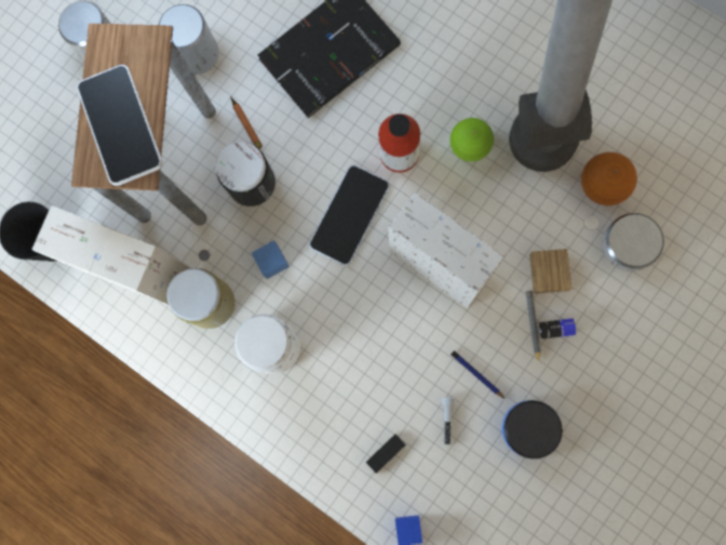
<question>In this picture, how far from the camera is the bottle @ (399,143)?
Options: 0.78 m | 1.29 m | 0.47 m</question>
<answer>1.29 m</answer>
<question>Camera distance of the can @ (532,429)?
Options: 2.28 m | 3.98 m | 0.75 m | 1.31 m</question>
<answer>1.31 m</answer>
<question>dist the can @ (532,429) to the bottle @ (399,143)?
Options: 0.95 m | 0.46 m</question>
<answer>0.46 m</answer>
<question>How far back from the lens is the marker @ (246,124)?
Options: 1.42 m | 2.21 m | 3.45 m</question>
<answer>1.42 m</answer>
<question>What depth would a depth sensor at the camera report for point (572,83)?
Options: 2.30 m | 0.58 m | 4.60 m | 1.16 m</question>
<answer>1.16 m</answer>
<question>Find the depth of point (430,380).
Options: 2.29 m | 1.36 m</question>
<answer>1.36 m</answer>
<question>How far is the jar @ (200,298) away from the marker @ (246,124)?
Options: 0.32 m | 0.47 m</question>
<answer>0.32 m</answer>
